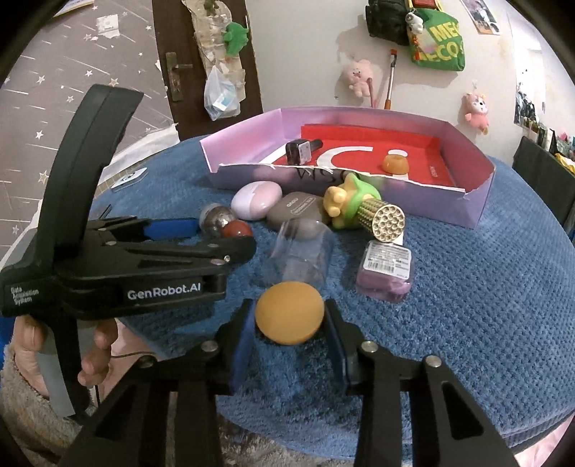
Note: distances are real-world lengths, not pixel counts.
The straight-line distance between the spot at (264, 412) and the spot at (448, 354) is 4.2 inches.
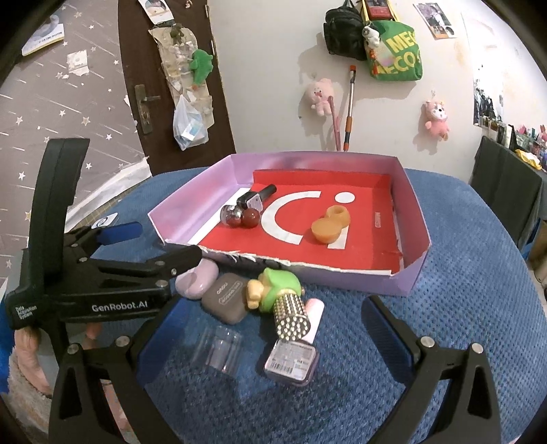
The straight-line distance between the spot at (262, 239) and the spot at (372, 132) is 49.5 inches.
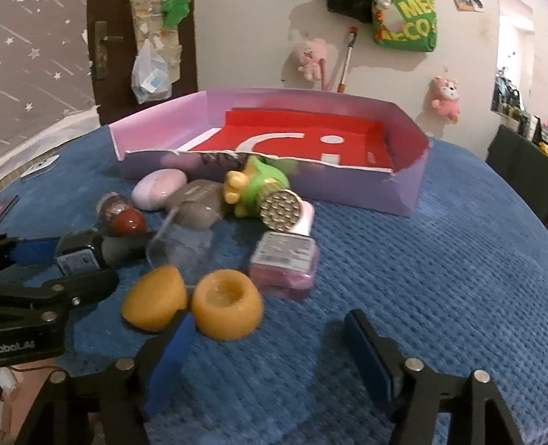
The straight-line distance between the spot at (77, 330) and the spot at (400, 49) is 57.8 inches.
